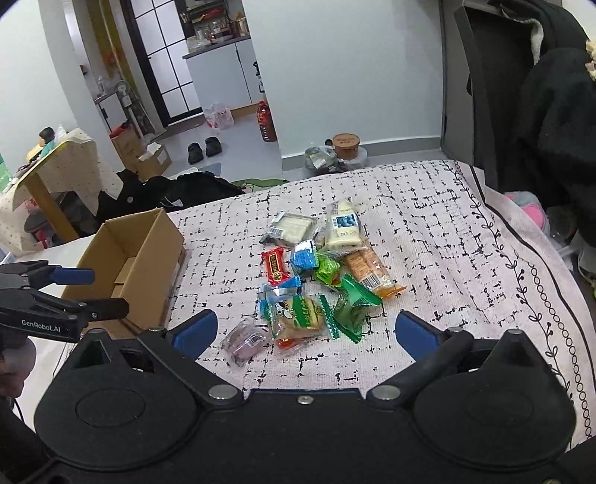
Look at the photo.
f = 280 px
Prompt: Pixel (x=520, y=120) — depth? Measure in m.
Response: Approx. 0.30 meters.

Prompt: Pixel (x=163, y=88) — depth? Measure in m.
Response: Approx. 2.54 meters.

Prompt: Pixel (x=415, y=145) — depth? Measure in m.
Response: Approx. 1.42 meters.

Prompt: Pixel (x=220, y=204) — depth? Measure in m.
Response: Approx. 0.54 meters.

